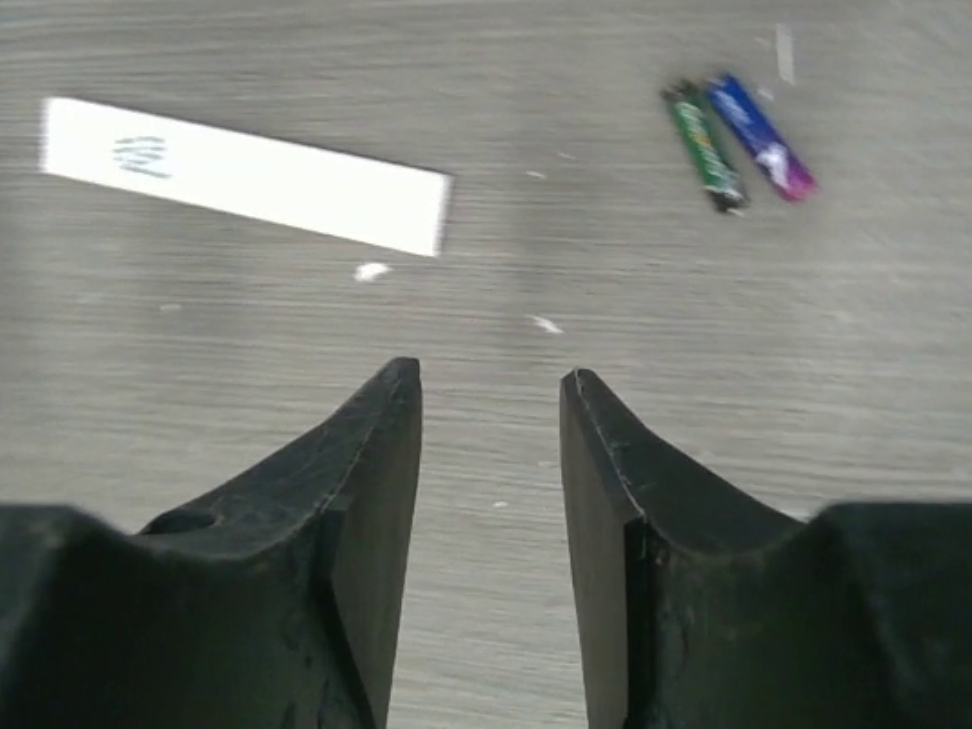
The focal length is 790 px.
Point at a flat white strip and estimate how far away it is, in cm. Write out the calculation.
Pixel: (244, 173)
Edges: (234, 212), (250, 136)
Span in the image = sqrt((250 - 234)**2 + (212 - 136)**2) = 78 px
True span ~ 2.8 cm
Distance = focal length * true span / span in the image = 790 * 2.8 / 78 = 28.4 cm
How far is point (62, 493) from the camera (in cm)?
32.4
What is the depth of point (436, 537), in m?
0.29
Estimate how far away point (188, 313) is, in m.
0.30
